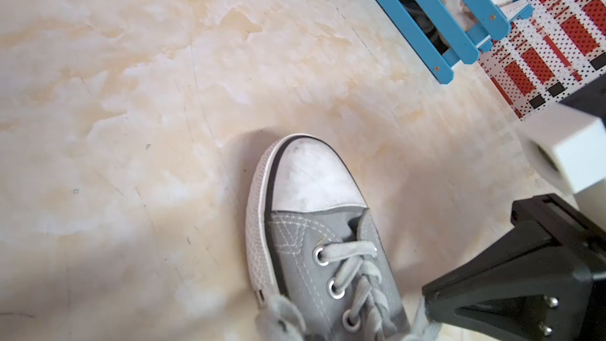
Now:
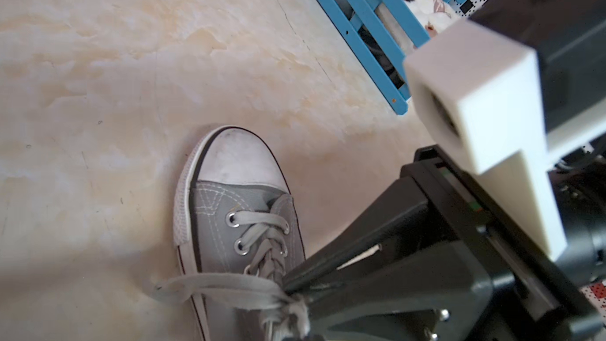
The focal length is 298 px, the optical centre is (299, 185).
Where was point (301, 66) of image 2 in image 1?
[340, 40]
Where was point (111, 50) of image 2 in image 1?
[142, 51]
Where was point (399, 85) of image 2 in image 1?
[442, 50]
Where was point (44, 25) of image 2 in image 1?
[64, 30]
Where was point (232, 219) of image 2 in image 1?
[320, 256]
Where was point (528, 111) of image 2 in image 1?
moved
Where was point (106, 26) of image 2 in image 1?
[132, 21]
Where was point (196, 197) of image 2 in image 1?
[274, 232]
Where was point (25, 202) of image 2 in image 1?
[86, 264]
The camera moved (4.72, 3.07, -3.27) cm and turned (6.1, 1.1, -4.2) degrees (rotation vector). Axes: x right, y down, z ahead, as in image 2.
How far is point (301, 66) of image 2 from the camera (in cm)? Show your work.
Match in image 1: (340, 40)
Lens distortion: small, but non-square pixels can throw off triangulation
Estimated depth ≈ 38.6 cm
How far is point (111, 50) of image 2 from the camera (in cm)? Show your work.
Match in image 1: (142, 51)
Lens distortion: small, but non-square pixels can throw off triangulation
Estimated depth ≈ 23.3 cm
